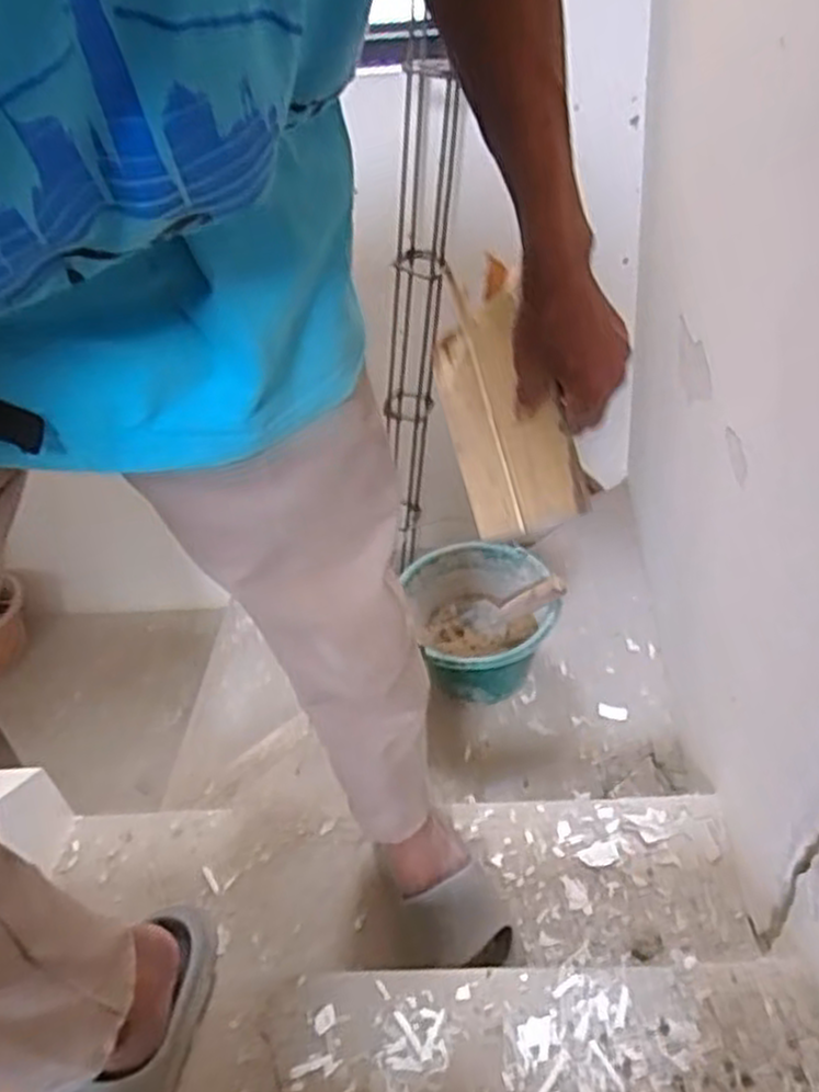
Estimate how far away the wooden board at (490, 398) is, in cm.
68.1
